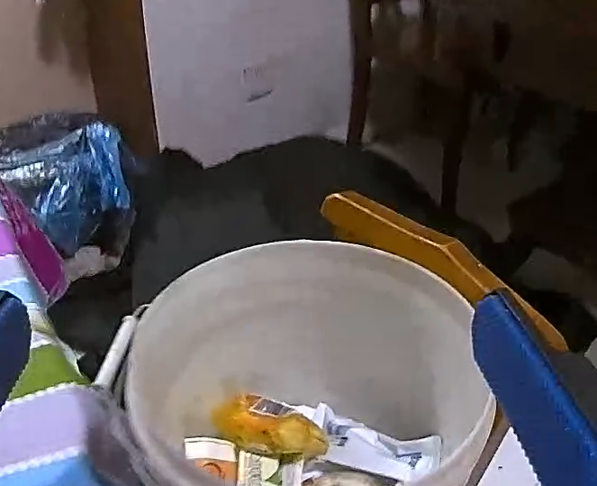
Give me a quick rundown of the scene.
A pale bucket with a few packets and wrappers in the bottom sits in the foreground, with blue gripper fingers at the edges. A shiny blue plastic bag and some colourful striped fabric are on the left. The background is dim, with a large dark shape behind the bucket and wooden furniture legs at upper right.
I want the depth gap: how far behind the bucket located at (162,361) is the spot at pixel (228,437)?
around 8.4 cm
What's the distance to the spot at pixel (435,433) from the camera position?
around 44.7 cm
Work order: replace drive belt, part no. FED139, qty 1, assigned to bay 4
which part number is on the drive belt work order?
The part number is FED139.
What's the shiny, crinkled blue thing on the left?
a plastic bag
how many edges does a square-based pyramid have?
eight edges
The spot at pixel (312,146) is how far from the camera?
around 149.3 cm
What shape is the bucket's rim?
The rim is round, and looks like an oval from this angle.
